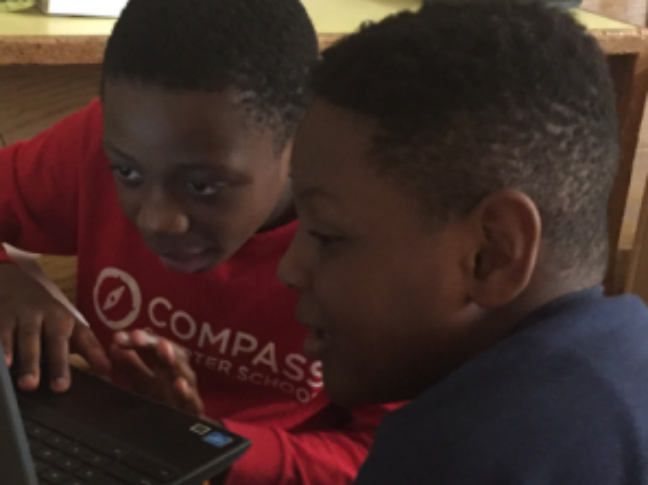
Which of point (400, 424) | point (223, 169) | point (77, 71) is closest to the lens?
point (400, 424)

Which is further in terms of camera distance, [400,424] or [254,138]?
[254,138]

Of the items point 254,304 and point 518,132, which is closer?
point 518,132

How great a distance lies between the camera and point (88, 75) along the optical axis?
6.37 feet

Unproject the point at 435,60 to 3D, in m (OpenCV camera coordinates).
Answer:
(0.07, -0.11, 0.73)

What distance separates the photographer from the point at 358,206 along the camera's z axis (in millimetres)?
738

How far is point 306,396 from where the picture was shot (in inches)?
45.4

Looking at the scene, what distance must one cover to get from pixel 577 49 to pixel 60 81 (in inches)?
51.5

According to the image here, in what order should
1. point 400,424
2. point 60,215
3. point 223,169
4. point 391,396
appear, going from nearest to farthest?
point 400,424 < point 391,396 < point 223,169 < point 60,215

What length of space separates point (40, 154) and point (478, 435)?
795mm

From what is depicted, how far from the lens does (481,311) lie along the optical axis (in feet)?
2.41

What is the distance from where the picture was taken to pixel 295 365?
45.3 inches

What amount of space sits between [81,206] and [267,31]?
13.4 inches

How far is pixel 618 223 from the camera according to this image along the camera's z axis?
2.08 m

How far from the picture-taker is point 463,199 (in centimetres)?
71

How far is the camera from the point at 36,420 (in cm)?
86

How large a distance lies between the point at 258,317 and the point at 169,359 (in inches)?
10.1

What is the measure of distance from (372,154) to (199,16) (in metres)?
0.33

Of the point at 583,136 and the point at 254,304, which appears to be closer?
the point at 583,136

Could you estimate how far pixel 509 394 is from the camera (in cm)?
63

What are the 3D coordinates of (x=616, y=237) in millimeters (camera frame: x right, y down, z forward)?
(492, -8, 2110)

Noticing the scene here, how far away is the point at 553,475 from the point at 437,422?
0.06 metres

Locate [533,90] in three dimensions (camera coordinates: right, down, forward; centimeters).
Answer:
(12, -9, 73)
